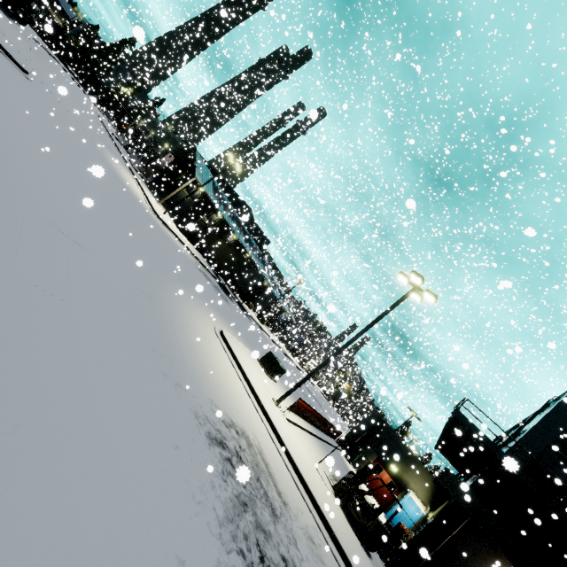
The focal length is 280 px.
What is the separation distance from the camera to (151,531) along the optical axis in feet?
12.4

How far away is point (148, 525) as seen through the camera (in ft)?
12.5

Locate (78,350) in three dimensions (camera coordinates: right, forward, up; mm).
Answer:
(-3566, 4930, -1163)

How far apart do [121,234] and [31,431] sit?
10545 mm

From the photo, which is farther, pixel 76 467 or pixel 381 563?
pixel 381 563

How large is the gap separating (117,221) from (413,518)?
28.3 m

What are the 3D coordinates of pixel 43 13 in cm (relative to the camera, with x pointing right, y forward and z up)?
(-3159, 3738, 3556)

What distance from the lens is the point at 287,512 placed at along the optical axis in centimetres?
781

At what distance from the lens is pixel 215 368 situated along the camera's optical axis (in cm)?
1096

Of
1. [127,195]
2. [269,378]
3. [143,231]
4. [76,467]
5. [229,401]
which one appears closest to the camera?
[76,467]

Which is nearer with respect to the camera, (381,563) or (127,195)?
(381,563)

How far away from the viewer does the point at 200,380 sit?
883cm

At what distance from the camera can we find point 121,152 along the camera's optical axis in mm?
37156

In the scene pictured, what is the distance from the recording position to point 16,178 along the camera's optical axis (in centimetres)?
728

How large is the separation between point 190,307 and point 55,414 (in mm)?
10340

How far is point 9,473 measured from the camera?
2826 millimetres

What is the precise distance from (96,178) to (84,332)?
13450 mm

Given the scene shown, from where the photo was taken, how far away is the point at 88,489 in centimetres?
341

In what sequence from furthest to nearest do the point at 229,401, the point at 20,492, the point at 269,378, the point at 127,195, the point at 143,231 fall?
1. the point at 127,195
2. the point at 269,378
3. the point at 143,231
4. the point at 229,401
5. the point at 20,492

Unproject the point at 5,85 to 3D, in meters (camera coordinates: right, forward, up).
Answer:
(-12.02, 12.27, 8.57)

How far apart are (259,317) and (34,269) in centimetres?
4397

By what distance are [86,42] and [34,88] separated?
3198 inches

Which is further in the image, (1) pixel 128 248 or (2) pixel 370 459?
(2) pixel 370 459
